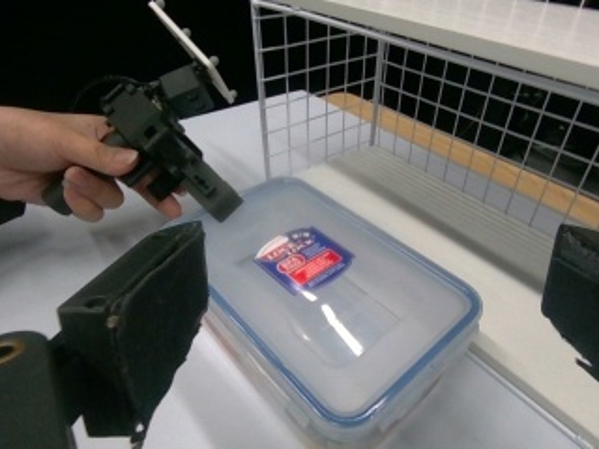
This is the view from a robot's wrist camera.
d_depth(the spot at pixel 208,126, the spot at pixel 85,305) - 20.3 inches
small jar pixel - No small jar visible
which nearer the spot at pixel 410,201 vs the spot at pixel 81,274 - The spot at pixel 81,274
